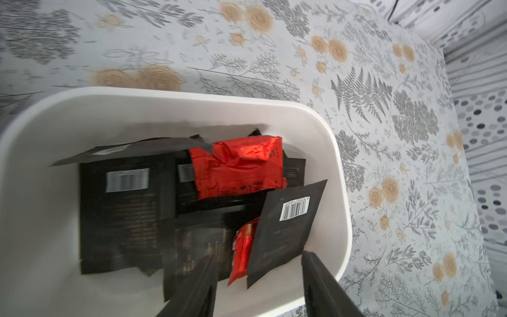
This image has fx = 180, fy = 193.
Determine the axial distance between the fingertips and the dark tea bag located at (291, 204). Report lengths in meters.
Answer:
about 0.055 meters
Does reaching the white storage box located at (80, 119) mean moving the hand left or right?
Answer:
left
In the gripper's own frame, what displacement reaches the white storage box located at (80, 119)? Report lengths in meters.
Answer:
0.121 meters to the left, 0.056 meters up, 0.058 meters forward
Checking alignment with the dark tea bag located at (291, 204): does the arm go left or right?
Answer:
right
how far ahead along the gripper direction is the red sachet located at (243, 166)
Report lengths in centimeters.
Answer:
about 7.6 centimeters
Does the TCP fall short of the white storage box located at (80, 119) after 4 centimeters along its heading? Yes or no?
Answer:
yes
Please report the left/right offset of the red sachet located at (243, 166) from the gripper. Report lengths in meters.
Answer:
0.011 meters to the left
